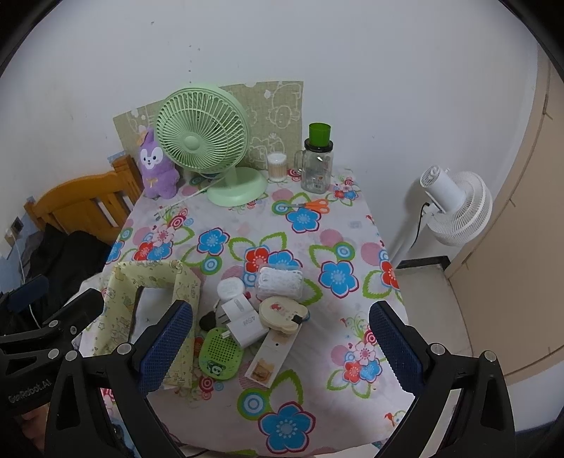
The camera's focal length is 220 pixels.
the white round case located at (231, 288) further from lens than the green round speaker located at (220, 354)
yes

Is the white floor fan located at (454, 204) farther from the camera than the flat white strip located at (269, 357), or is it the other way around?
the white floor fan

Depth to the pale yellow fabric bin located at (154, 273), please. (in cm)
approximately 34.8cm

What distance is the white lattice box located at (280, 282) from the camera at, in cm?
approximately 39.3cm

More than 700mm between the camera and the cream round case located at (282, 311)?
no

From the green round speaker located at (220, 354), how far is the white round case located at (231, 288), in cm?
approximately 12.2cm

